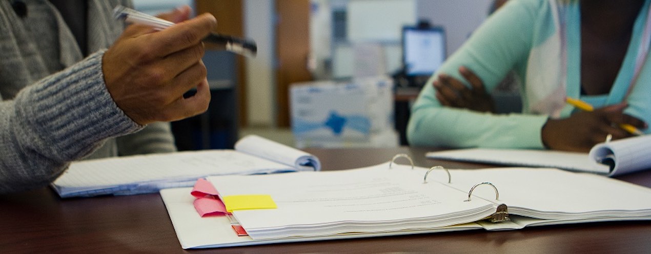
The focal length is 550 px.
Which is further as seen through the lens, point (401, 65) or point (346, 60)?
point (346, 60)

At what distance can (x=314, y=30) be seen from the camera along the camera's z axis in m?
8.25

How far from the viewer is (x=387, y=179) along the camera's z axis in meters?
0.67

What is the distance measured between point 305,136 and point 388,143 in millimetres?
447

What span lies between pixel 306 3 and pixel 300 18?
0.80 feet

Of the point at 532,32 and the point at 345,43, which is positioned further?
the point at 345,43

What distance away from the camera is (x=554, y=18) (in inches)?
52.5

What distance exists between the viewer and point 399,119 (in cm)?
332

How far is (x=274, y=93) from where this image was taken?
284 inches

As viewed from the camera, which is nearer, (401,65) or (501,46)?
(501,46)

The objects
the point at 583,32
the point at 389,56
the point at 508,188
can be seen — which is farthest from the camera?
the point at 389,56

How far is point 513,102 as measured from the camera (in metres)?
1.67

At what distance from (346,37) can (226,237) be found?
7235 millimetres

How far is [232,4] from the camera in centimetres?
674

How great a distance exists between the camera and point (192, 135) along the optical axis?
3.24 meters

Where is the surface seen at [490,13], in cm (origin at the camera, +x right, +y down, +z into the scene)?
(94, -64, 309)

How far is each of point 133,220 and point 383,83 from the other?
2.49 m

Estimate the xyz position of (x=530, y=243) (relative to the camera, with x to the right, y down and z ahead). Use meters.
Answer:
(0.18, 0.10, 0.47)

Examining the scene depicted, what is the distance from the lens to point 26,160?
611 mm

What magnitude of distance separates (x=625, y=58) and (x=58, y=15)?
1.22m

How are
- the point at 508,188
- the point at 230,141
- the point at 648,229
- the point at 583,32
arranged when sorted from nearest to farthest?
the point at 648,229 < the point at 508,188 < the point at 583,32 < the point at 230,141

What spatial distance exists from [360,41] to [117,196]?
643cm

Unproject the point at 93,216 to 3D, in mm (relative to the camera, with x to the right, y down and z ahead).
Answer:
(-242, 94, 570)
